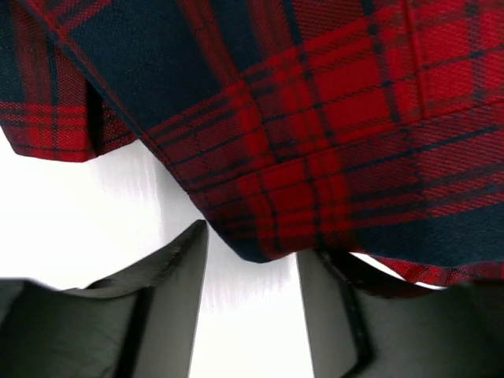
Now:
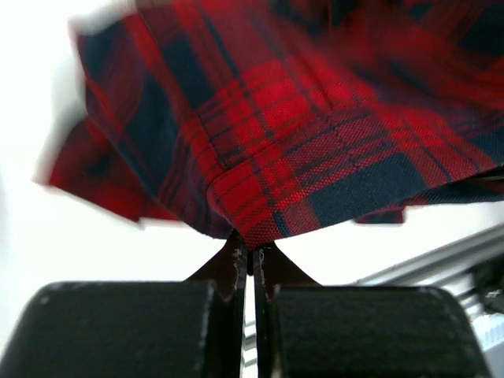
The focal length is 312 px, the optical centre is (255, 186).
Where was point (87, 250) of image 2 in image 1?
[54, 248]
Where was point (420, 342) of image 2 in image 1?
on the gripper
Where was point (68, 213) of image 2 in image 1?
[30, 182]
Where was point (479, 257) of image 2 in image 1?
out of view
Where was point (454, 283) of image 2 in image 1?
out of view
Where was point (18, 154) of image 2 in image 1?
out of view
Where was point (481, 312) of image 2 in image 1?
out of view
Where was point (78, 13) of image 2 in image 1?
out of view
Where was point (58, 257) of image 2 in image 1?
[9, 250]
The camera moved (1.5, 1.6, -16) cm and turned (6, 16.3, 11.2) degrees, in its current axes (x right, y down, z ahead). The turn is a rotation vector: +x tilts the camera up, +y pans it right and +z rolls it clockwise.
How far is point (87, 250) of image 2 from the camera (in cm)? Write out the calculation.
Match in image 1: (54, 248)
Lens distortion: small
Corrected for the turn = (54, 248) rotated by (-6, -16.3, -11.2) degrees = (-90, 367)
Shift in x = -90 - 87 = -177 px
Pixels from centre = -90 - 255 = -345 px
Depth = (focal length * move right - pixels from centre * move ahead) / shift = (312 * 1.5 - (-345) * (-16)) / (-177) = (468 - 5520) / (-177) = -5052 / (-177) = 28.5 cm
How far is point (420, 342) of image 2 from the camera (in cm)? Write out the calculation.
Match in image 1: it moves with the camera, so can't triangulate
Depth ≈ 3.2 cm
